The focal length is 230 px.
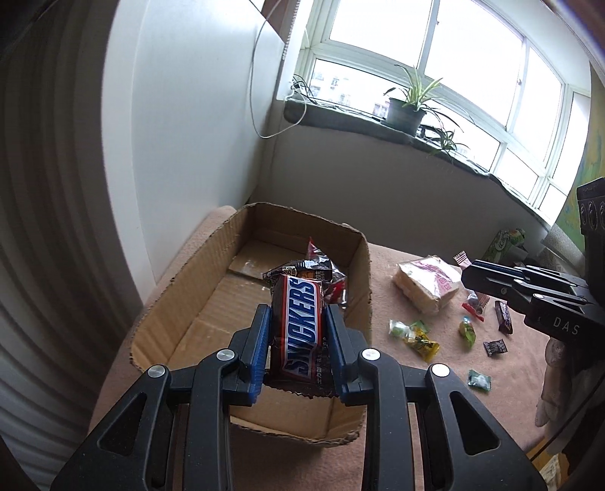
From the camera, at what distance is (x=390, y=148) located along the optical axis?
68.2 centimetres

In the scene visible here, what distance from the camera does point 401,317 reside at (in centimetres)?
28.5

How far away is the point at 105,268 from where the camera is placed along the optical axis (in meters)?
0.186

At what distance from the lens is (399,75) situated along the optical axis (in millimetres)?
1047

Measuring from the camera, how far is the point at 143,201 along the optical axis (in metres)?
0.194

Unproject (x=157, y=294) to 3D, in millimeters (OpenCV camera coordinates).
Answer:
(-165, 51, 234)

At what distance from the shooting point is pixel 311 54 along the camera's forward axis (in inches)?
40.47

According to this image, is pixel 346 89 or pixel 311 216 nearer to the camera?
pixel 311 216

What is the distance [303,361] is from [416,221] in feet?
2.907

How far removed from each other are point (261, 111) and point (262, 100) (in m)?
0.032

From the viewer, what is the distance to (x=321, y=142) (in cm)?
70.1

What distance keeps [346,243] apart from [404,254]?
163 millimetres

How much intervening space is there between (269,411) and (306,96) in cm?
102.1

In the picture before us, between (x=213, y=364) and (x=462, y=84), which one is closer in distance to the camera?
(x=213, y=364)

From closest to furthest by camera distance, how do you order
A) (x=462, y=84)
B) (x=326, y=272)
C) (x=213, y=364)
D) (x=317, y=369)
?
1. (x=213, y=364)
2. (x=317, y=369)
3. (x=326, y=272)
4. (x=462, y=84)

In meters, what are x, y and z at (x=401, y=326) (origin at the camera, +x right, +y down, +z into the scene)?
(0.128, 0.094, 0.255)

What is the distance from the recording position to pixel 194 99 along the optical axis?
222 millimetres

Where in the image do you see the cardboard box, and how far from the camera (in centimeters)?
(361,272), 26.6 centimeters
